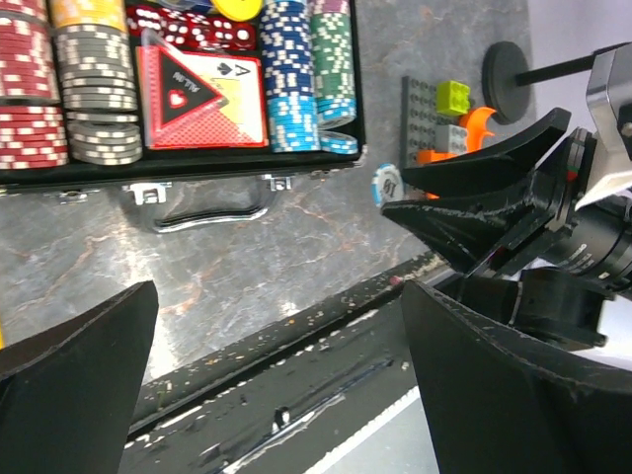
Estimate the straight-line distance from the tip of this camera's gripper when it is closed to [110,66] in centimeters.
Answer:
17.6

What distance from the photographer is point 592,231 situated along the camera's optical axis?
0.269 meters

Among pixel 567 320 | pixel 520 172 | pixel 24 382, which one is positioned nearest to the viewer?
pixel 24 382

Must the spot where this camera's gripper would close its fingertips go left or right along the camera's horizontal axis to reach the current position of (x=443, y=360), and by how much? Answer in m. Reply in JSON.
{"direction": "right", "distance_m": 0.046}

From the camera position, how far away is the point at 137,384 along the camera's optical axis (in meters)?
0.124

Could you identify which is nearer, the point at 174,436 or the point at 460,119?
the point at 174,436

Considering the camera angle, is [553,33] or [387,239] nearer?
[387,239]

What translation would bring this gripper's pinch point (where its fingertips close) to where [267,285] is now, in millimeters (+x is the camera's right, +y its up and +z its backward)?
(-29, -23, -218)

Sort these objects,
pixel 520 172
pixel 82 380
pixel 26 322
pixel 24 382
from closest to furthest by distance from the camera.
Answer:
pixel 24 382 < pixel 82 380 < pixel 26 322 < pixel 520 172

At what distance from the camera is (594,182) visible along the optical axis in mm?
239

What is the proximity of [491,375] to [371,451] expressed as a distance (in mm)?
422

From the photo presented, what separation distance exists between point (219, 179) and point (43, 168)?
113 millimetres

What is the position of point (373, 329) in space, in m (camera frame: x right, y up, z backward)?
(0.060, -0.097, -0.455)

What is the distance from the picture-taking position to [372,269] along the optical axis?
0.452 m

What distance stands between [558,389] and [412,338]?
0.072 m

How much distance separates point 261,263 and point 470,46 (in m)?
0.405

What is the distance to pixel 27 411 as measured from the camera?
6.9 centimetres

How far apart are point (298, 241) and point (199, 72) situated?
16.7 cm

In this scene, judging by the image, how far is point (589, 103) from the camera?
0.215 m

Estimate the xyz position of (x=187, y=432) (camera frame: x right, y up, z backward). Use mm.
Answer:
(-100, -151, -322)

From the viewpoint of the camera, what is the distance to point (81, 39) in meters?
0.225

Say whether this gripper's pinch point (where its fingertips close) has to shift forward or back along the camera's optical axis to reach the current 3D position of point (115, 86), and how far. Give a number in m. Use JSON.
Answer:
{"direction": "forward", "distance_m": 0.086}

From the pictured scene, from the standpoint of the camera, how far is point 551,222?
253 millimetres

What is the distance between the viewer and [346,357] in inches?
16.93

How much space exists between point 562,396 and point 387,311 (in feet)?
1.335

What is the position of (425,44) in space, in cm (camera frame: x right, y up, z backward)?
(12.3, 21.8, -49.4)

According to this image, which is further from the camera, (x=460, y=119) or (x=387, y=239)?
(x=460, y=119)
